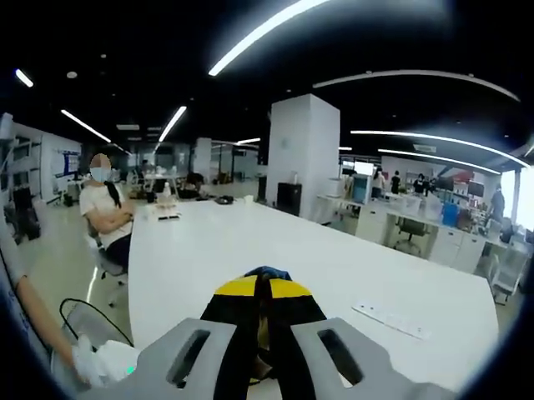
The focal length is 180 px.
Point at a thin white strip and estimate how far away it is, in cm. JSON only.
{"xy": [362, 77], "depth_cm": 184.2}
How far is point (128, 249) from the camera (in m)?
0.848
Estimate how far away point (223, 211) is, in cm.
143.1
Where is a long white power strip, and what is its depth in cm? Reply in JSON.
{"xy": [362, 306], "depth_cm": 41.8}
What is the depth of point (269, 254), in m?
0.769
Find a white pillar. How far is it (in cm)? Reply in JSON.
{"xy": [304, 122], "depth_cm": 277.5}
